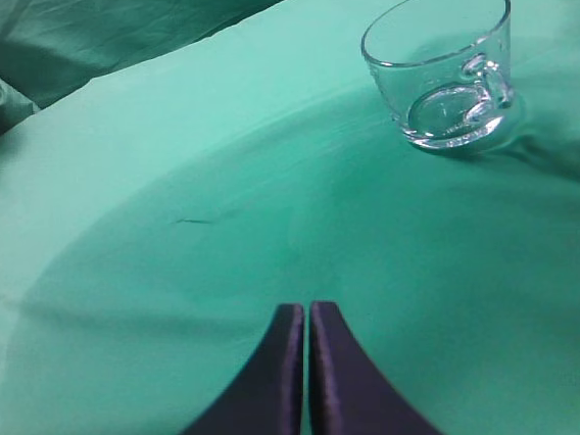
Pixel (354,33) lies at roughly 43.7 cm from the camera.
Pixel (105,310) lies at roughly 31.5 cm from the camera.
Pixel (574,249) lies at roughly 23.0 cm from the camera.
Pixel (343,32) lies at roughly 44.4 cm from the camera.
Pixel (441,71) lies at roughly 26.0 cm from the camera.
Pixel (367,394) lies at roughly 8.0 cm from the camera.
